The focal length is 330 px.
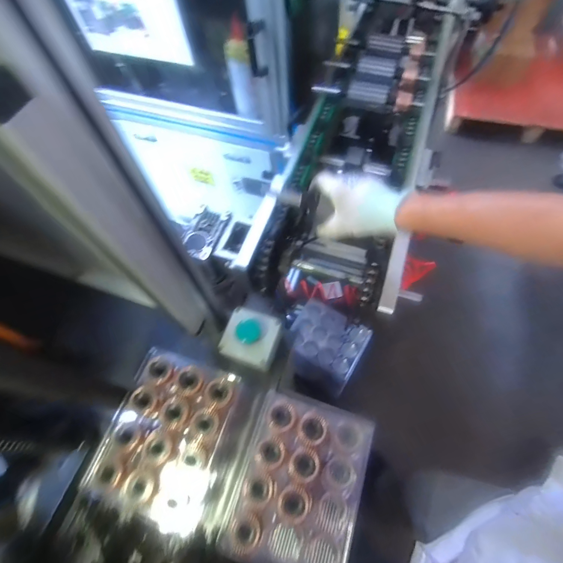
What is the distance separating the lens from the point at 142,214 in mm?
287

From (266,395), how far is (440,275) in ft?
3.425

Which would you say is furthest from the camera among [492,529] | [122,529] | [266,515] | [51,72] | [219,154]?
[219,154]

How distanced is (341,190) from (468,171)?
6.619 feet

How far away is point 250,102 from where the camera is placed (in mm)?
833

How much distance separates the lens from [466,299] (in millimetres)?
1264

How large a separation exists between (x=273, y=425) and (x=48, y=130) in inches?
16.01

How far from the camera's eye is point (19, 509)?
444mm

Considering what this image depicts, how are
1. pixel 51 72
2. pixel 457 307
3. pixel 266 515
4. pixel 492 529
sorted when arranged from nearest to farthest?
pixel 51 72 → pixel 492 529 → pixel 266 515 → pixel 457 307

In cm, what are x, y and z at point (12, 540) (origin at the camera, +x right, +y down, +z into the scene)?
(-34.4, 33.2, 41.7)

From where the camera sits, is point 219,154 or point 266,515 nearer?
point 266,515

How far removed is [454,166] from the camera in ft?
6.796

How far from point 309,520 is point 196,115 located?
95.3 centimetres

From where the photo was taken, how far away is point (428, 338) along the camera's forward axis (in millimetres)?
1418

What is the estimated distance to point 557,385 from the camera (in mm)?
1129

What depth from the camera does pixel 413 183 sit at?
0.673m

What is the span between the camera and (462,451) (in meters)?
1.382

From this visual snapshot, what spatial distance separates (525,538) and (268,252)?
47.7cm

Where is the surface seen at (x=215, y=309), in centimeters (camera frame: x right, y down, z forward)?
(-10.5, 4.4, 52.0)

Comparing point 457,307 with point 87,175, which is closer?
point 87,175

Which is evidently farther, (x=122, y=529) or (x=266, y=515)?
(x=122, y=529)

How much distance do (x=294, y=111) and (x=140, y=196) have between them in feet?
2.152

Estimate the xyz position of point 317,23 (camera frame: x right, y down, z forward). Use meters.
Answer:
(0.106, -0.765, 0.966)
